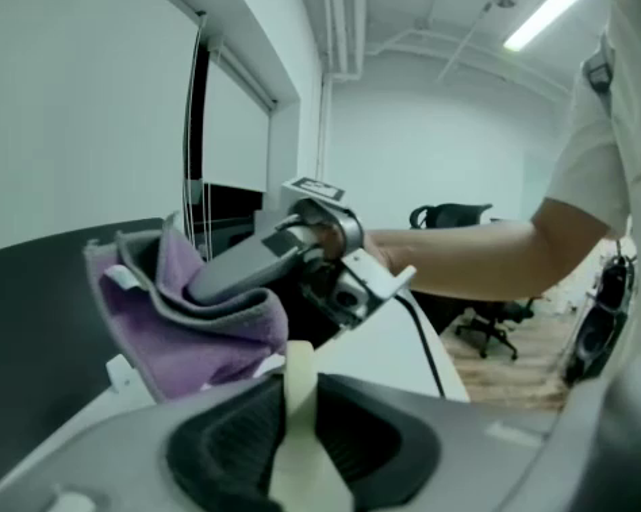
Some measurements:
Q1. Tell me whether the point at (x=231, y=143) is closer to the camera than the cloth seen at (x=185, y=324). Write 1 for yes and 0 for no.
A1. 0

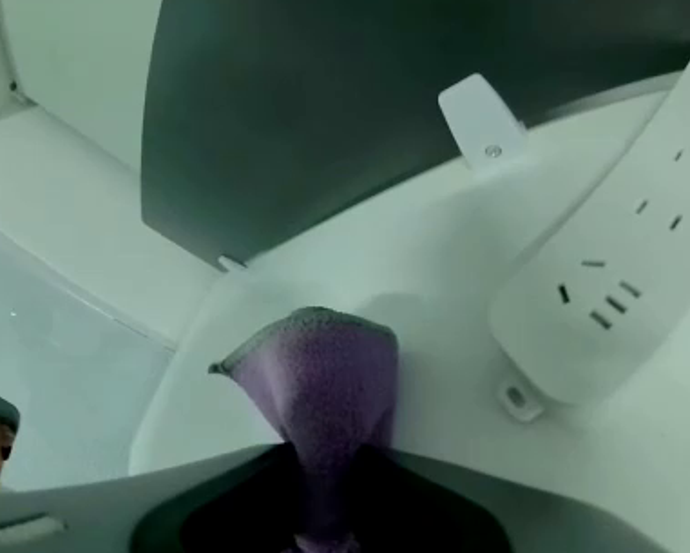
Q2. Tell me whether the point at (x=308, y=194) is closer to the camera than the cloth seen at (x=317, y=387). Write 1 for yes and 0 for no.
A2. 0

